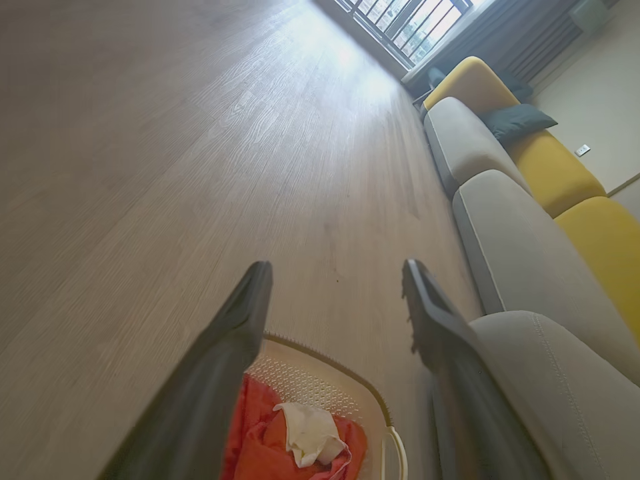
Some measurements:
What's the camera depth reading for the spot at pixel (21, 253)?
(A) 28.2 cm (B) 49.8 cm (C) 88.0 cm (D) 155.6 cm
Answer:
(B)
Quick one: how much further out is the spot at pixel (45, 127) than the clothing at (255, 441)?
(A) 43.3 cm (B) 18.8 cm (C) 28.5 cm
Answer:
(B)
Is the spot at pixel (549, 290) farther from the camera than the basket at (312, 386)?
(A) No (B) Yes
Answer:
(B)
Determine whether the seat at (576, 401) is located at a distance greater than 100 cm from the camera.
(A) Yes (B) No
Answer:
(B)
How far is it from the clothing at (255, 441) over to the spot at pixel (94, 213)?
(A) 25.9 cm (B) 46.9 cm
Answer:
(B)
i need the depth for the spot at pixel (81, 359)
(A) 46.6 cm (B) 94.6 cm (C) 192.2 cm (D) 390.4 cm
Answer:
(A)
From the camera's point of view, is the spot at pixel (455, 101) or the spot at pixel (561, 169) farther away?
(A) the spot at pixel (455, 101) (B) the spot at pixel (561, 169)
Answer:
(A)
